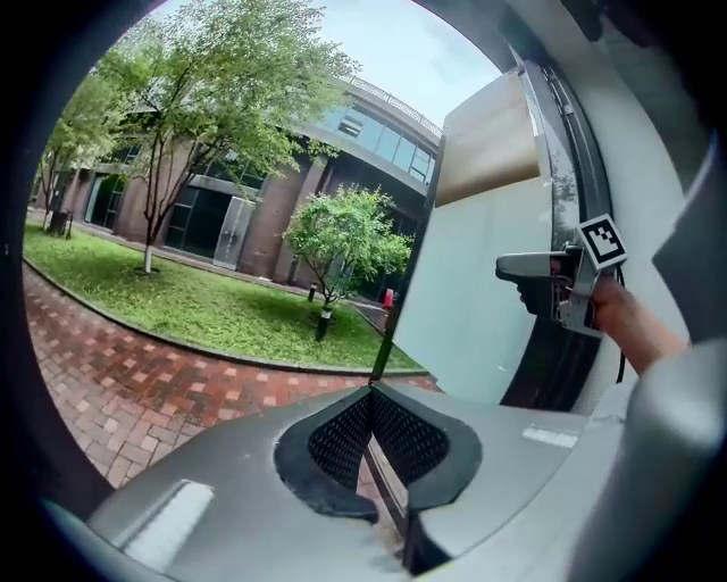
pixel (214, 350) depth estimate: 1.26 meters
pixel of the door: (476, 294)
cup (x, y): Not in the image
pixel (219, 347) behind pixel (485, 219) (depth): 0.84 meters
